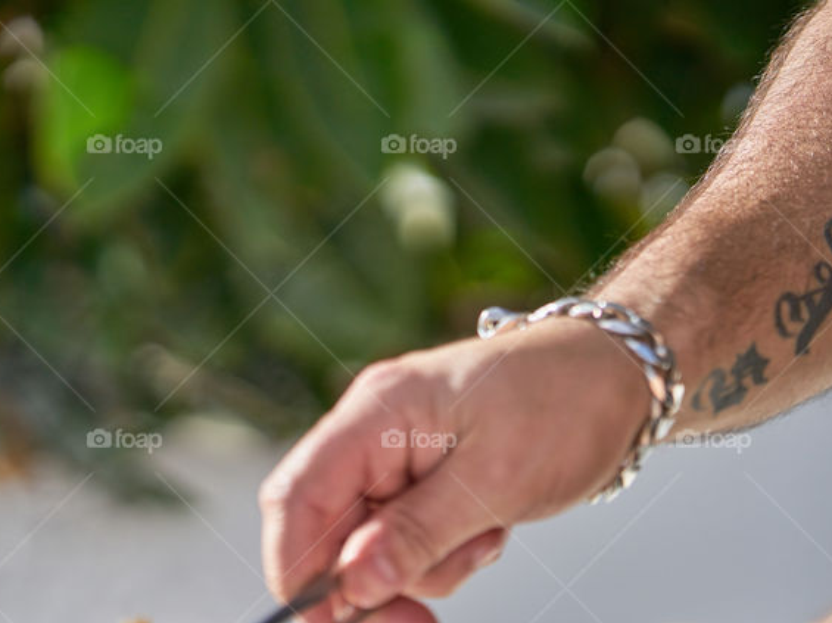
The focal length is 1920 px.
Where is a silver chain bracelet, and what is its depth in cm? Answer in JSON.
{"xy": [636, 348], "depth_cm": 65.0}
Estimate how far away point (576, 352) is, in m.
0.641
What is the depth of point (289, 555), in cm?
62.4
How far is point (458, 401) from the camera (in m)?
0.626
